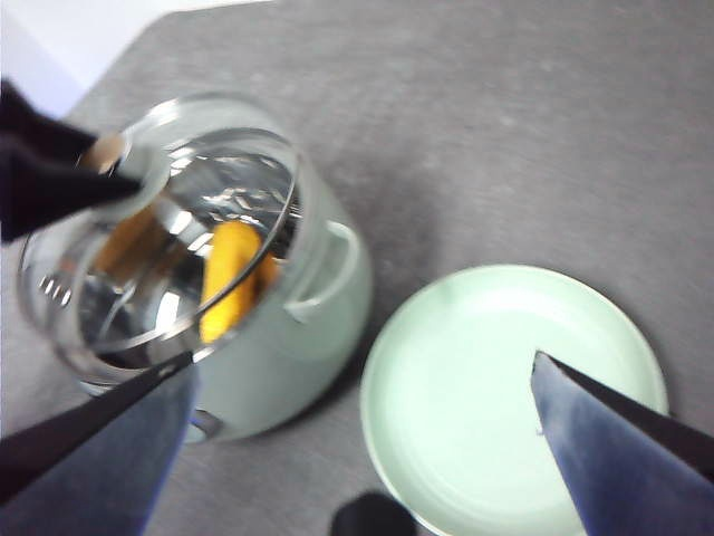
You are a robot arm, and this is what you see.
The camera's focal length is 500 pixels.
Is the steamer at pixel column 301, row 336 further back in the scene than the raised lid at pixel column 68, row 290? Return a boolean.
false
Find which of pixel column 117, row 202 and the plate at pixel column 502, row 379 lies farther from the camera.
the plate at pixel column 502, row 379
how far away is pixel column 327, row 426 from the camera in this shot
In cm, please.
41.2 cm
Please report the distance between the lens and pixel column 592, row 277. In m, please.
0.395 m
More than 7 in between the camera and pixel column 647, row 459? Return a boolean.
false
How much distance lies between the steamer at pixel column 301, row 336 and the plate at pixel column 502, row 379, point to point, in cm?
15.2 cm
